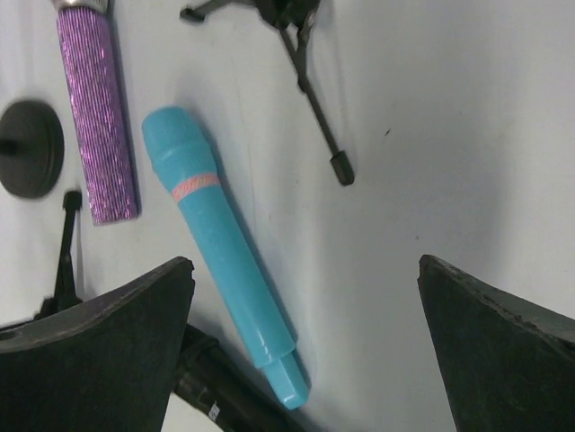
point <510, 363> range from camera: 8.0 centimeters.
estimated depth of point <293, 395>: 26.2 centimeters.
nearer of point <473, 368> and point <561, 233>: Point <473, 368>.
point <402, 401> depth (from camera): 24.5 centimeters.
